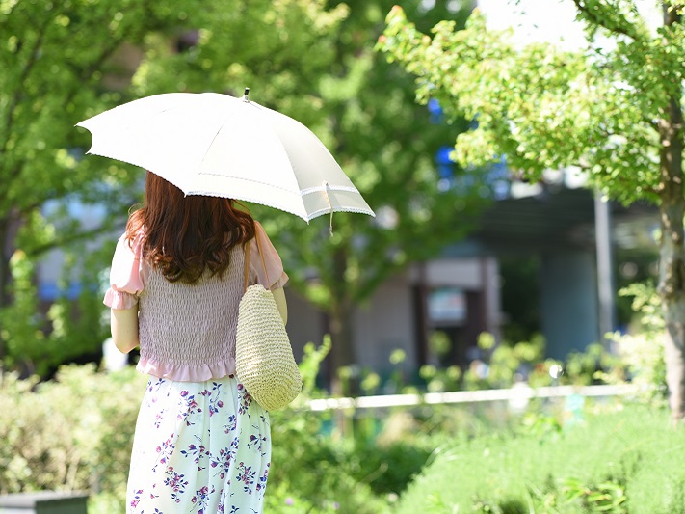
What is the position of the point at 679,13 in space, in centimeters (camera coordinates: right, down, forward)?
(153, -110, 907)

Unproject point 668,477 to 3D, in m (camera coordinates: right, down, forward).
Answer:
(1.42, 0.96, 8.69)

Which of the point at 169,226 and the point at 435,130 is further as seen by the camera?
the point at 435,130

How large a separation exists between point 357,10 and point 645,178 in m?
20.7

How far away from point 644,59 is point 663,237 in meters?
1.53

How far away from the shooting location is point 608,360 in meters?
16.9

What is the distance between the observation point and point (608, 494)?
9.23 m

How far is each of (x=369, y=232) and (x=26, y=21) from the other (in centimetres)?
1765

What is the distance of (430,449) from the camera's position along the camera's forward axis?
16779 millimetres

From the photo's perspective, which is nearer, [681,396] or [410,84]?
[681,396]

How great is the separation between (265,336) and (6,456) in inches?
251

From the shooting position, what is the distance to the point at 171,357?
6.75 m

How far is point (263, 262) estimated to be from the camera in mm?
7049

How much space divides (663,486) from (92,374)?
670 centimetres

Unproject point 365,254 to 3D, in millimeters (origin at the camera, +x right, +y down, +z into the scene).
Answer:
(387, -48, 33383)

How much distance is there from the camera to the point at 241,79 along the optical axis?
1877cm

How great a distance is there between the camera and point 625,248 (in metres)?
65.7

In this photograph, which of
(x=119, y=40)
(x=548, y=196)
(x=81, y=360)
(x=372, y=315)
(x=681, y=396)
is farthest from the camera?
(x=372, y=315)

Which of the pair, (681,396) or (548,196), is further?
(548,196)

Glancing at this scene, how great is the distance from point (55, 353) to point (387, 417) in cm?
343

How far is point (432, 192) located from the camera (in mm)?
31995

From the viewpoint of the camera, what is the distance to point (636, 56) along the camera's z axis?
9.18 meters

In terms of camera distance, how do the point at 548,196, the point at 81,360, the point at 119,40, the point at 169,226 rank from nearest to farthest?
the point at 169,226 < the point at 119,40 < the point at 81,360 < the point at 548,196
